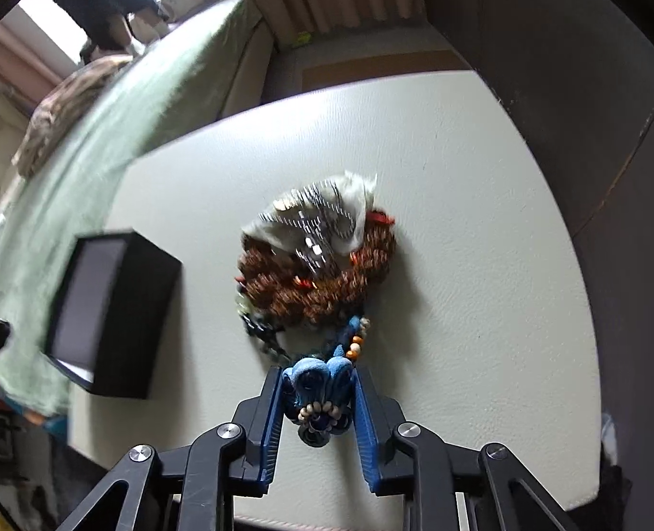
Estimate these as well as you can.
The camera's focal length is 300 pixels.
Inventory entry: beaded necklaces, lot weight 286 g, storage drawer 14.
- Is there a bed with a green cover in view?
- Yes, a bed with a pale green cover is at the left.
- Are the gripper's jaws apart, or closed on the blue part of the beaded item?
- closed on it
- What is the distance between the spot at pixel (412, 376) and the white table located at (478, 257), measured point to point? Round it. Use a full sentence.
- The actual distance between the spot at pixel (412, 376) and the white table located at (478, 257) is close to 0.08 m.
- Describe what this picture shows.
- A black two-jawed gripper holds the blue end of a bundle of beaded, braided jewellery over a pale rounded table, with a black box-like object to the left and a green-covered bed behind.
- Find the distance between the spot at pixel (347, 236) and the spot at pixel (492, 125). Round it. Use a full sentence.
- The Euclidean distance from the spot at pixel (347, 236) to the spot at pixel (492, 125) measures 0.16 m.
- Guess how far the white table located at (478, 257) is from the lens. Round it. Use a full sentence.
- The white table located at (478, 257) has a depth from the camera of 0.16 m.
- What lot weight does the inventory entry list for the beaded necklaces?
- 286 g
